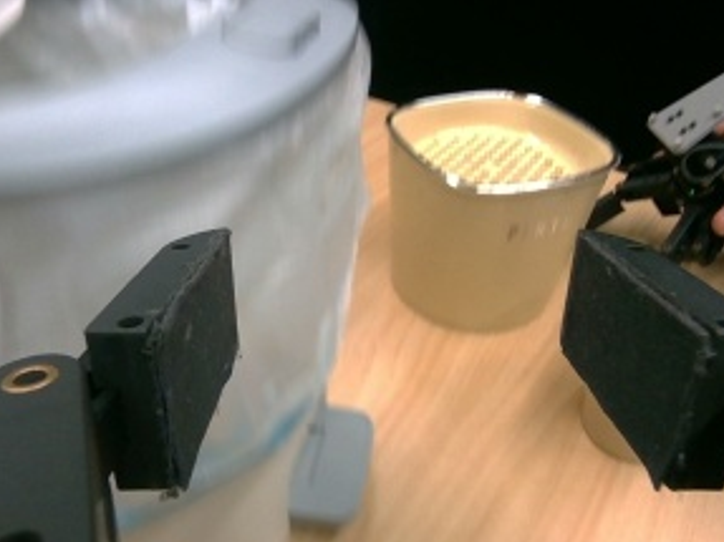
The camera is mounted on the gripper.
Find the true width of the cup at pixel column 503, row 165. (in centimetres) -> 13.5
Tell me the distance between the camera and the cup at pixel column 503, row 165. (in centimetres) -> 40.5
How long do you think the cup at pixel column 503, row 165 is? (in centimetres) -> 19.0
